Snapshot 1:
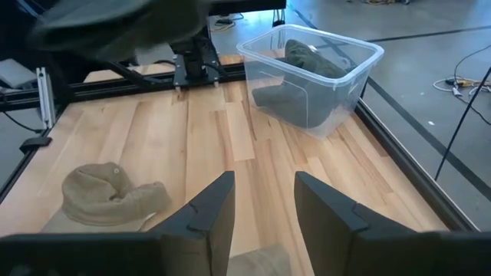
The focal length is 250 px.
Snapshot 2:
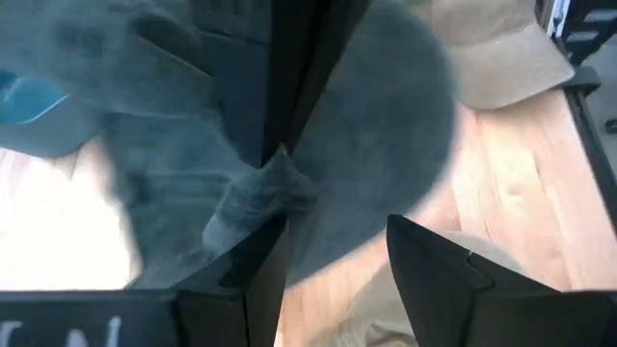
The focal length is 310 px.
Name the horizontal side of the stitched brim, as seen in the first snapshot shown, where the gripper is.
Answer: right
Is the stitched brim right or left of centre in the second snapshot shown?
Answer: right
